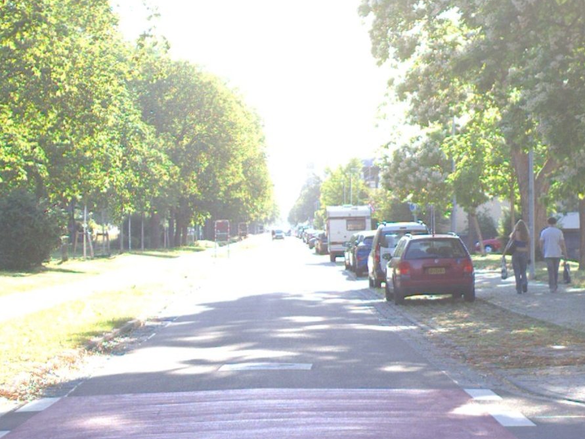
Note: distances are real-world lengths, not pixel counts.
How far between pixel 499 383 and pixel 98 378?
14.3 ft

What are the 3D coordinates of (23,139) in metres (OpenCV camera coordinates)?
(-7.87, -2.32, 66.13)

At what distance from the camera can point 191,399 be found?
20.3 metres

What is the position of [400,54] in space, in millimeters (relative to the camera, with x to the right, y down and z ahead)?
(3725, -5647, 77647)

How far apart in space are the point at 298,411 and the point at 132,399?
8.77 feet

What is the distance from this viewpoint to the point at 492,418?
17614 millimetres

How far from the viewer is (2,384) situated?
21510 mm

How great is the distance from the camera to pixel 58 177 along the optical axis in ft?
256

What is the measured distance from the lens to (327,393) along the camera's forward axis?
2055cm

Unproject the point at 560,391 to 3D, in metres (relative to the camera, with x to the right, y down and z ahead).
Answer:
(2.47, 1.57, 20.70)

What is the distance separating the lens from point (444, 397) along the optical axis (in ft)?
65.5

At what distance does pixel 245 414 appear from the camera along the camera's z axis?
18428mm

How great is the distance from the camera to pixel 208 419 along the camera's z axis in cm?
1806

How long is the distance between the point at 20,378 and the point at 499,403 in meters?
5.30

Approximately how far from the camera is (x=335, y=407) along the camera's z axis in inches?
744

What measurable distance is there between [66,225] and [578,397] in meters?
55.6

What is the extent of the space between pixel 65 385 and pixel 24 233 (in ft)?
173
